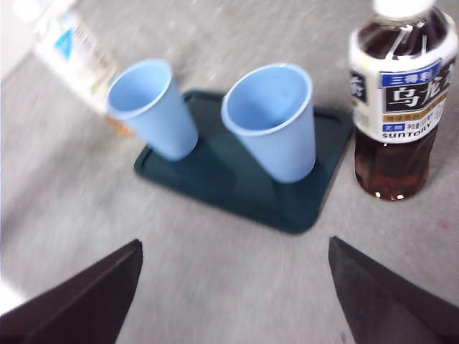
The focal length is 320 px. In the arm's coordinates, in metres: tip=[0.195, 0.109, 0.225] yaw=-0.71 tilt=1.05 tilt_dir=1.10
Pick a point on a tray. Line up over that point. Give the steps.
Tray: at (219, 175)
Where the gripper would land: (327, 338)
Gap right in the image ≈ -0.099 m
Gap up in the image ≈ 0.185 m
Image right, in the arm's axes = (cos(yaw), sin(yaw)) = (cos(-0.71), sin(-0.71)) = (0.758, -0.652)
Image up, in the arm's axes = (-sin(yaw), cos(yaw)) = (0.652, 0.758)
Move = gap right × image right + gap up × image up = -0.099 × (0.758, -0.652) + 0.185 × (0.652, 0.758) = (0.046, 0.205) m
New position = tip + move = (0.195, 0.109) + (0.046, 0.205) = (0.241, 0.314) m
Length of the move = √(0.046² + 0.205²) = 0.210 m
Lined up to begin with (within 0.02 m)? 0.210 ≥ 0.02, so no
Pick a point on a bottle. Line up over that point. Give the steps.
Bottle: at (402, 54)
Where the gripper would land: (327, 338)
Gap right in the image ≈ 0.089 m
Gap up in the image ≈ 0.112 m
Image right, in the arm's axes = (cos(yaw), sin(yaw)) = (cos(-0.71), sin(-0.71)) = (0.758, -0.652)
Image up, in the arm's axes = (-sin(yaw), cos(yaw)) = (0.652, 0.758)
Move = gap right × image right + gap up × image up = 0.089 × (0.758, -0.652) + 0.112 × (0.652, 0.758) = (0.140, 0.027) m
New position = tip + move = (0.195, 0.109) + (0.140, 0.027) = (0.335, 0.136) m
Length of the move = √(0.140² + 0.027²) = 0.143 m
Lined up to begin with (within 0.02 m)? 0.143 ≥ 0.02, so no
